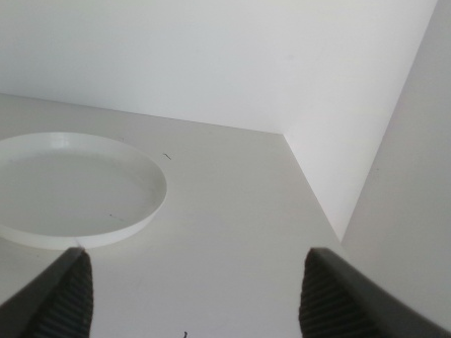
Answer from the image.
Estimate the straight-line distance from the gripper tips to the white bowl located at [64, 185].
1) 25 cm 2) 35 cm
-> 2
